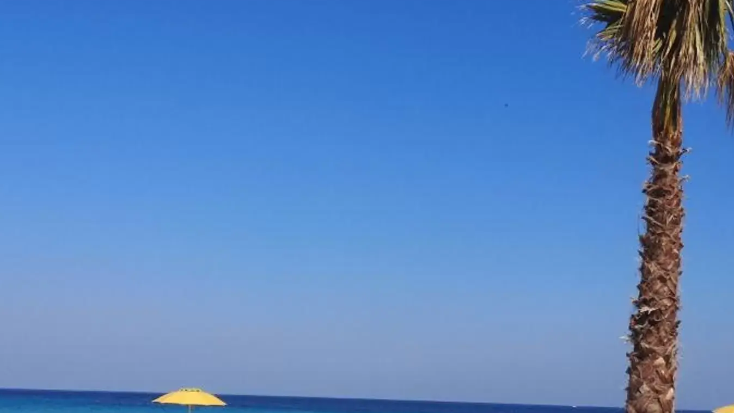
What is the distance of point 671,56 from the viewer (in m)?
10.8

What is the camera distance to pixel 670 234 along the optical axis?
34.8 ft

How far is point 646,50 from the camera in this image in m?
10.6

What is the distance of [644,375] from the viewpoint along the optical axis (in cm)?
1040

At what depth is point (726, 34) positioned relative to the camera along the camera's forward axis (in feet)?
36.0

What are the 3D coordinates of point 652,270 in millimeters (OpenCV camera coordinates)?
(2719, 625, 10570)

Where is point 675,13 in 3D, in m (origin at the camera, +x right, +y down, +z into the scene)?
(2.97, -1.86, 10.74)

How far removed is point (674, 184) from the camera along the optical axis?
35.1 ft

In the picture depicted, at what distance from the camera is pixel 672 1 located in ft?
35.2

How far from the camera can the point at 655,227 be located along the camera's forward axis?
10663 millimetres

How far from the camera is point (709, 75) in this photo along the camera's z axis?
1112 cm

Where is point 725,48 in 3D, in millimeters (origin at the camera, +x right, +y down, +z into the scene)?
(3540, -1560, 11054)
